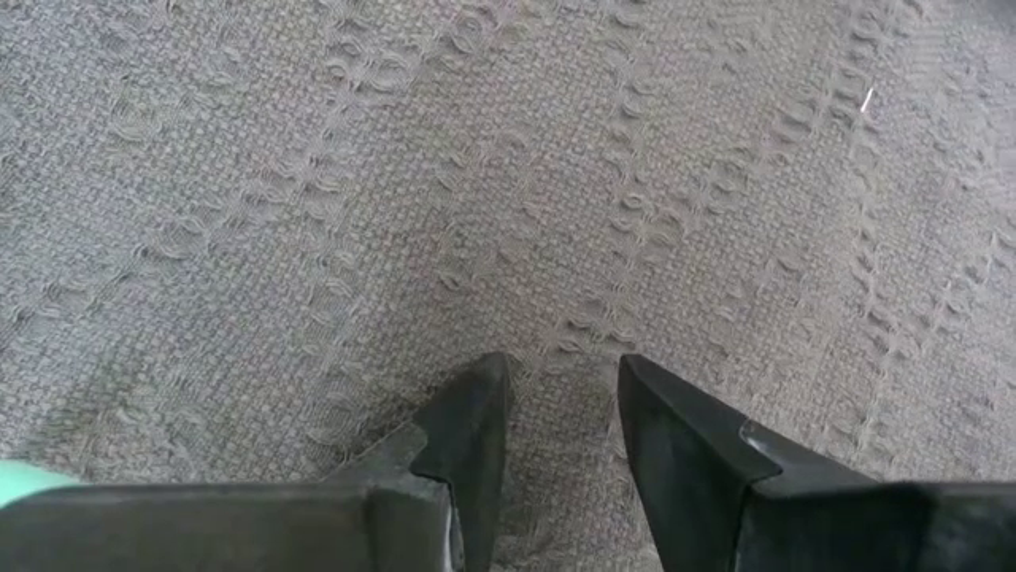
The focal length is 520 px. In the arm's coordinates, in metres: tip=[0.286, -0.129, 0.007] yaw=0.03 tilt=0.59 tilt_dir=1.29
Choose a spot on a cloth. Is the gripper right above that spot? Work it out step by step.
Cloth: pixel (343, 193)
Going straight down, the gripper lands at: (549, 383)
Gap right in the image: about -0.047 m
Gap up in the image: about 0.041 m
Image right, in the arm's axes = (cos(yaw), sin(yaw)) = (cos(0.03), sin(0.03)) = (1.000, 0.030)
Image up, in the arm's axes = (-sin(yaw), cos(yaw)) = (-0.030, 1.000)
Move = gap right * image right + gap up * image up = -0.047 * (1.000, 0.030) + 0.041 * (-0.030, 1.000) = (-0.048, 0.040) m
Goal = tip + move = (0.286, -0.129) + (-0.048, 0.040) = (0.238, -0.089) m
Distance to move = sqrt((-0.048)^2 + 0.040^2) = 0.062 m
Lined up (within 0.02 m)? 0.062 >= 0.02, so no
